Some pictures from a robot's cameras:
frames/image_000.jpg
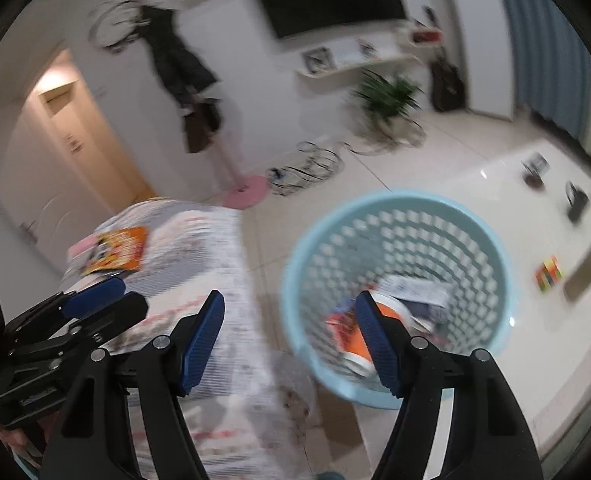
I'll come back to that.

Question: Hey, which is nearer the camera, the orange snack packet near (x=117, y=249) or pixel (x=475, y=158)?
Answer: Closer: the orange snack packet near (x=117, y=249)

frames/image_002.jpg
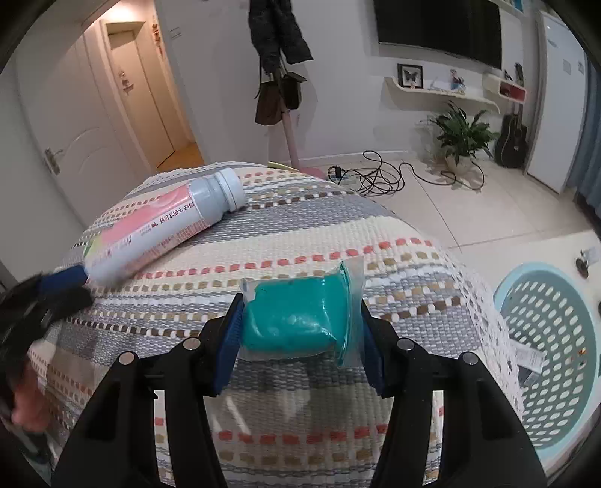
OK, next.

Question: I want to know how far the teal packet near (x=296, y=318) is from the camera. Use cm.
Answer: Depth: 9.5 cm.

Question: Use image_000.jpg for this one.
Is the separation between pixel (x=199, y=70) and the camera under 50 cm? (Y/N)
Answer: N

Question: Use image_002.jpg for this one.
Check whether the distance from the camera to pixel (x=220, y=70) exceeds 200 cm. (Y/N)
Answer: N

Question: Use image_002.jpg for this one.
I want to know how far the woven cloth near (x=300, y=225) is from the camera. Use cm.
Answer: Looks like 19.1 cm.

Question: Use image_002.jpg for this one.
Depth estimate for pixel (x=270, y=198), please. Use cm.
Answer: Looks like 21.9 cm.

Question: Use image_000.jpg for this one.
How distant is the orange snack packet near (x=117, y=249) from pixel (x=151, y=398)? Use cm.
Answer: Approximately 31.2 cm.

